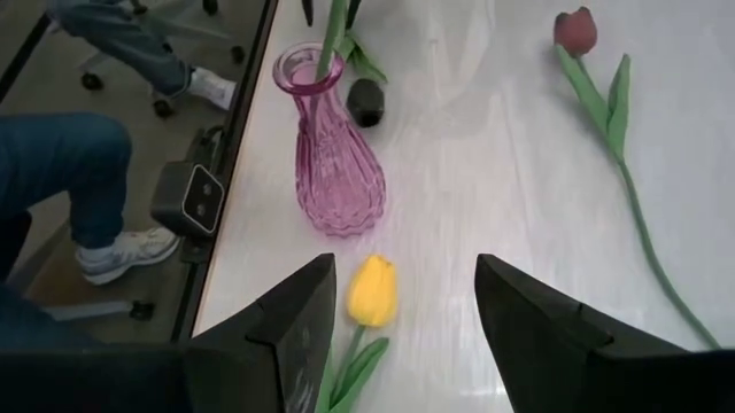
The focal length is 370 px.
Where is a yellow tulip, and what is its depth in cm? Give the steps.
Position in the image: (373, 288)
Edges: (372, 256), (372, 326)
Apparent size = 326 - 256 = 70 px
Actual size ~ 4.7 cm
Distance = focal length * actual size / apparent size = 370 * 4.7 / 70 = 24.8 cm
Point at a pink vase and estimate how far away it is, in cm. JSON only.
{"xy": [340, 179], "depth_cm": 24.9}
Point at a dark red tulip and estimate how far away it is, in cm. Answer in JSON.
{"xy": [575, 29], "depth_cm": 35.2}
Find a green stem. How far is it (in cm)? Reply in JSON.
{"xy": [664, 281], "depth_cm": 26.5}
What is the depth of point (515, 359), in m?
0.083
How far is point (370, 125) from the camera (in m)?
0.348
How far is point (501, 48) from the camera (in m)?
0.392
